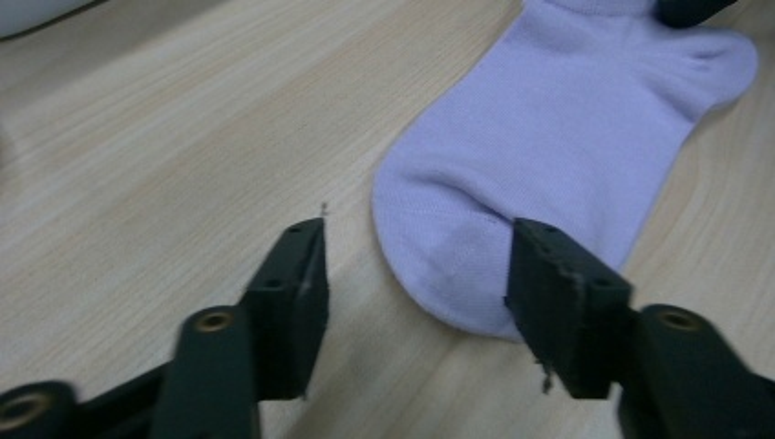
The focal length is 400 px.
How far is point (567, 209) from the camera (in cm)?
12.1
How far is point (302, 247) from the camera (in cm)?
8.3
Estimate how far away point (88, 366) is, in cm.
10.5
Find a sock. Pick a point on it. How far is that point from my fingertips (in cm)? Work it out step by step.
Where the fingertips would meet: at (421, 246), depth ≈ 11.4 cm
Sock: at (545, 143), depth ≈ 14.7 cm
Forward = object depth − fingertip depth = 14.7 − 11.4 = 3.3 cm
Right of the fingertips ≈ 4.9 cm
Down from the fingertips ≈ -3.6 cm
Straight-line distance = √(forward² + right² + down²) = √(3.3² + 4.9² + (-3.6)²) = 6.9 cm
